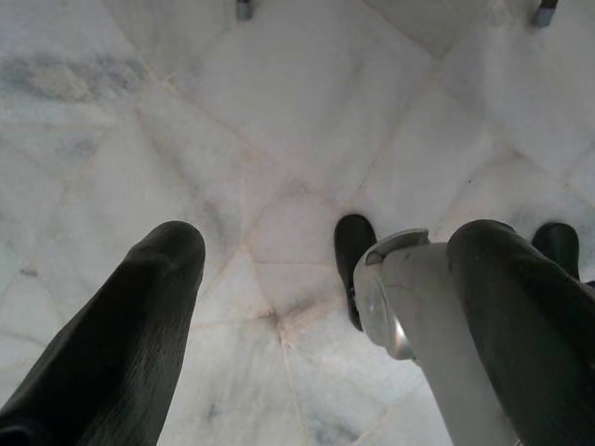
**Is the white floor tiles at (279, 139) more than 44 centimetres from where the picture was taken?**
yes

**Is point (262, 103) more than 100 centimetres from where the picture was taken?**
no

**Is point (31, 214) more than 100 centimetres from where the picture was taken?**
no

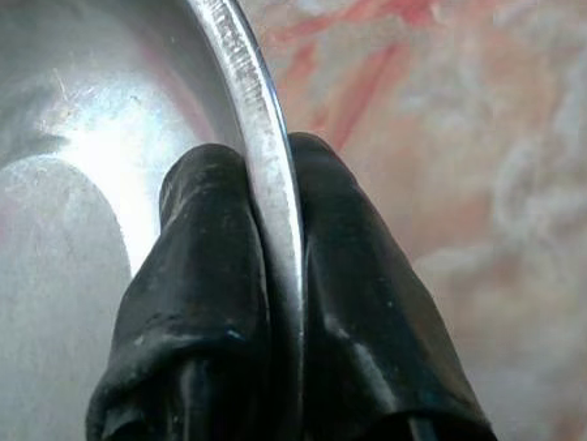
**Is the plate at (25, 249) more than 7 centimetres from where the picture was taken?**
yes

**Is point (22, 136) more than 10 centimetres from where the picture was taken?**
yes

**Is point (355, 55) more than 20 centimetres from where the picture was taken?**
yes

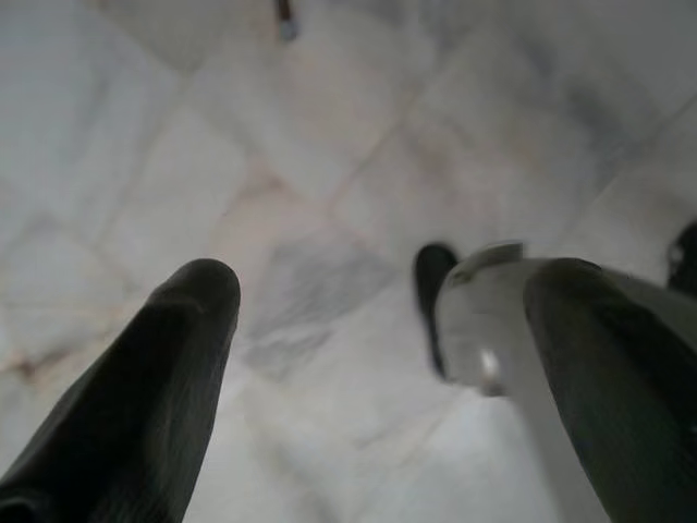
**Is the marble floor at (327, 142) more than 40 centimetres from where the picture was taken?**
yes

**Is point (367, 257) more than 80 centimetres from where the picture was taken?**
no

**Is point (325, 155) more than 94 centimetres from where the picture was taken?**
no

